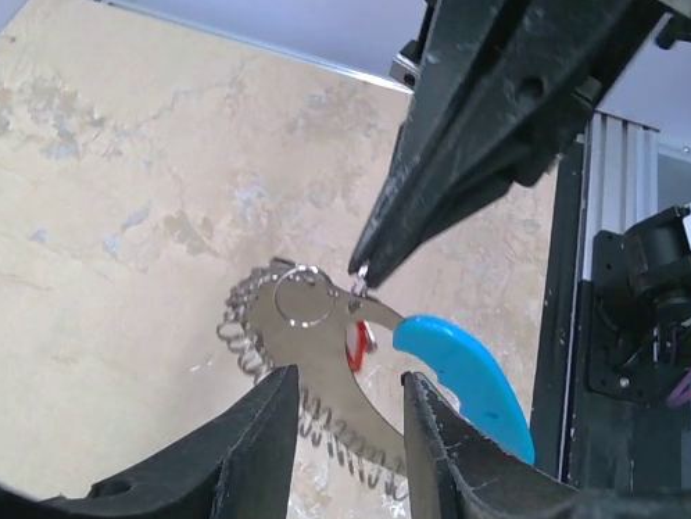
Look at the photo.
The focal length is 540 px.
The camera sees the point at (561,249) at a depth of 0.62 metres.
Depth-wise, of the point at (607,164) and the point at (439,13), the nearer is the point at (439,13).
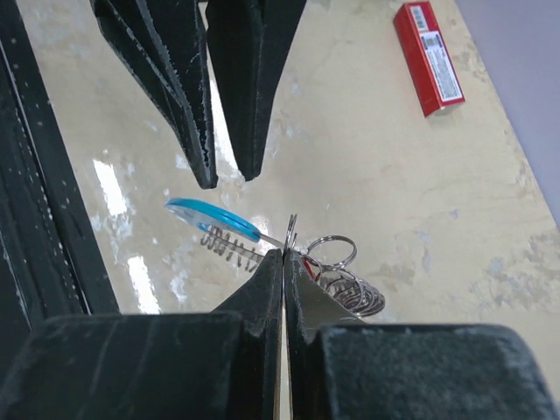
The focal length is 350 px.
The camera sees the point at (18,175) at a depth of 0.45 metres.
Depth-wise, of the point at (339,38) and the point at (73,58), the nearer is the point at (73,58).
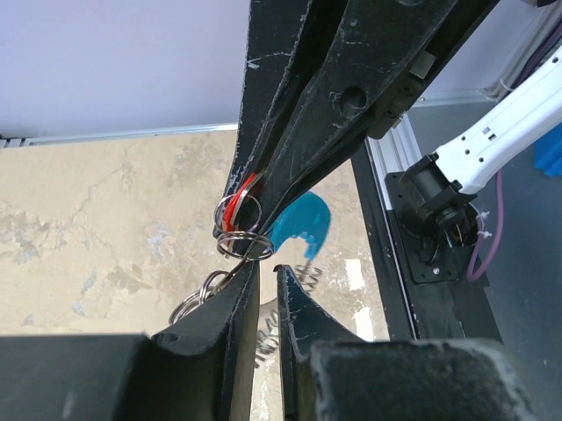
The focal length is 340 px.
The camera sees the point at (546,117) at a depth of 0.34 metres.
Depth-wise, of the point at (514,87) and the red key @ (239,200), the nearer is the red key @ (239,200).
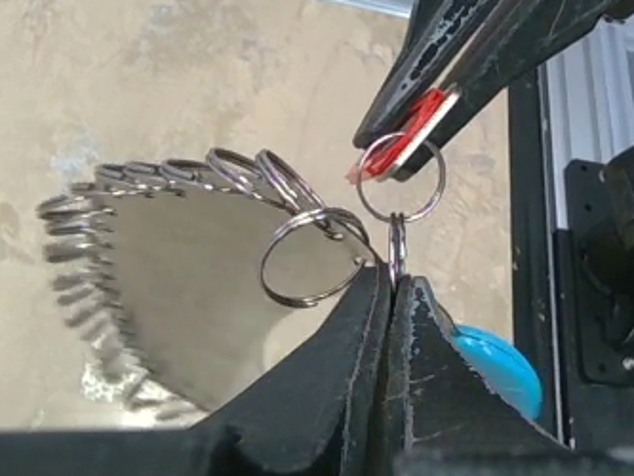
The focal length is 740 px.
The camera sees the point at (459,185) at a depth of 0.62 metres.
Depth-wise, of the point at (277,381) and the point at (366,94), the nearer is the point at (277,381).
